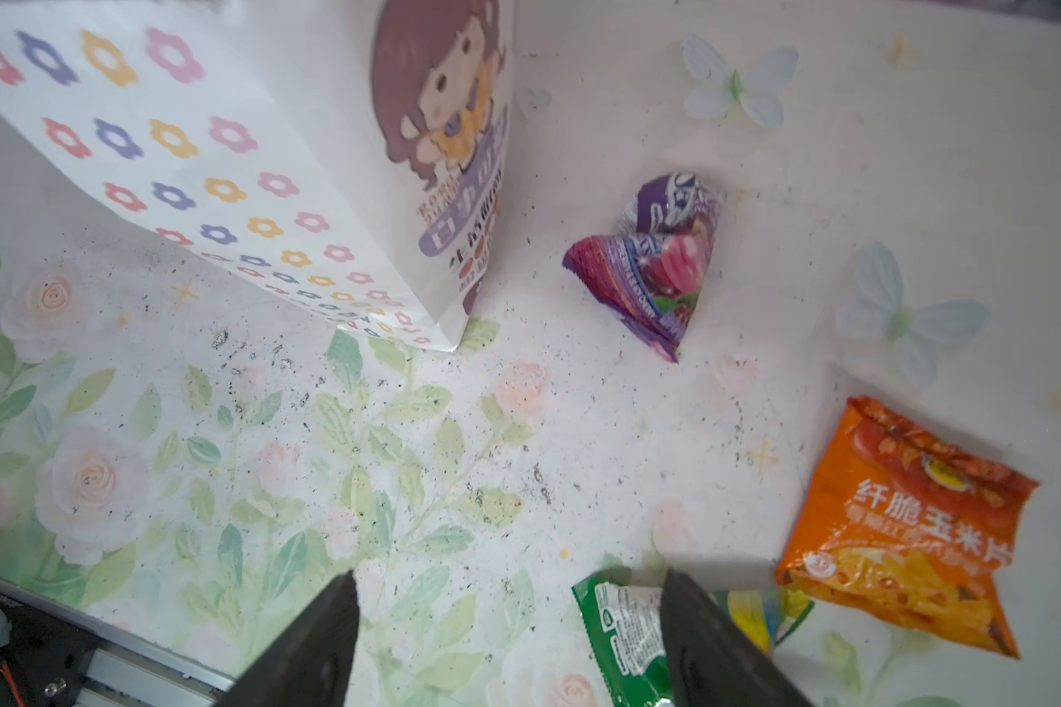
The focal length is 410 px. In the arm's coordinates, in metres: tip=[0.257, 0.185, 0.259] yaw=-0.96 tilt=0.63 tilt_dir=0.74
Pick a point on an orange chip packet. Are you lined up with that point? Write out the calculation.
Orange chip packet: at (903, 536)
Spot straight below the gripper: (534, 477)
Error right in the image ≈ 0.246 m
Error up in the image ≈ -0.031 m
Image right, in the arm's axes = (cos(yaw), sin(yaw)) = (cos(-0.96), sin(-0.96)) = (0.574, -0.819)
Image up, in the arm's axes = (-sin(yaw), cos(yaw)) = (0.819, 0.574)
Move = error right × image right + error up × image up = 0.246 × (0.574, -0.819) + (-0.031) × (0.819, 0.574) = (0.116, -0.219) m
Goal = tip + move = (0.257, 0.185) + (0.116, -0.219) = (0.373, -0.034) m
Distance to move = √(0.116² + (-0.219)²) = 0.248 m
Lined up (within 0.02 m)? 0.248 ≥ 0.02, so no
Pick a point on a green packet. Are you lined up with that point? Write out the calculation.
Green packet: at (621, 611)
Spot straight below the gripper: (534, 477)
Error right in the image ≈ 0.061 m
Error up in the image ≈ -0.083 m
Image right, in the arm's axes = (cos(yaw), sin(yaw)) = (cos(-0.96), sin(-0.96)) = (0.574, -0.819)
Image up, in the arm's axes = (-sin(yaw), cos(yaw)) = (0.819, 0.574)
Move = error right × image right + error up × image up = 0.061 × (0.574, -0.819) + (-0.083) × (0.819, 0.574) = (-0.033, -0.098) m
Goal = tip + move = (0.257, 0.185) + (-0.033, -0.098) = (0.224, 0.087) m
Distance to move = √((-0.033)² + (-0.098)²) = 0.103 m
Lined up (within 0.02 m)? 0.103 ≥ 0.02, so no
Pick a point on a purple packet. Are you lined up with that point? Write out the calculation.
Purple packet: at (641, 269)
Spot straight below the gripper: (534, 477)
Error right in the image ≈ 0.080 m
Error up in the image ≈ 0.140 m
Image right, in the arm's axes = (cos(yaw), sin(yaw)) = (cos(-0.96), sin(-0.96)) = (0.574, -0.819)
Image up, in the arm's axes = (-sin(yaw), cos(yaw)) = (0.819, 0.574)
Move = error right × image right + error up × image up = 0.080 × (0.574, -0.819) + 0.140 × (0.819, 0.574) = (0.161, 0.015) m
Goal = tip + move = (0.257, 0.185) + (0.161, 0.015) = (0.418, 0.200) m
Distance to move = √(0.161² + 0.015²) = 0.162 m
Lined up (within 0.02 m)? 0.162 ≥ 0.02, so no
